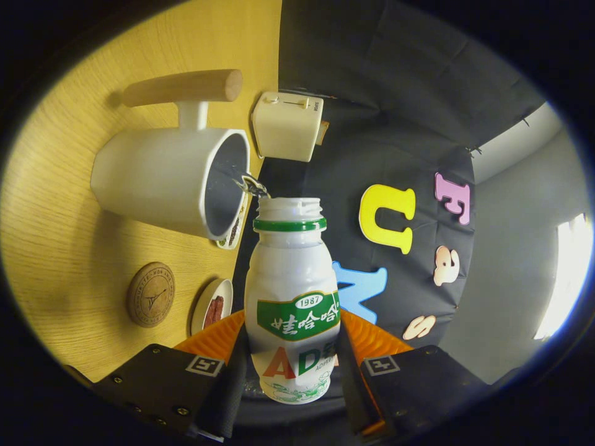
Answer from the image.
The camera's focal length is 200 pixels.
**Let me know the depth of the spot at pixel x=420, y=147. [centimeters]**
78.2 cm

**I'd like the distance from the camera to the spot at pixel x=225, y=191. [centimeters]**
12.9 cm

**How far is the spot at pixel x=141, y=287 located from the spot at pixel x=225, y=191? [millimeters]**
123 mm

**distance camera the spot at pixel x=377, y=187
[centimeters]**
74.5 cm

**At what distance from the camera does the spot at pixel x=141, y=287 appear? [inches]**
5.1 in

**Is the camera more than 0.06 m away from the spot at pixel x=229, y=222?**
Yes

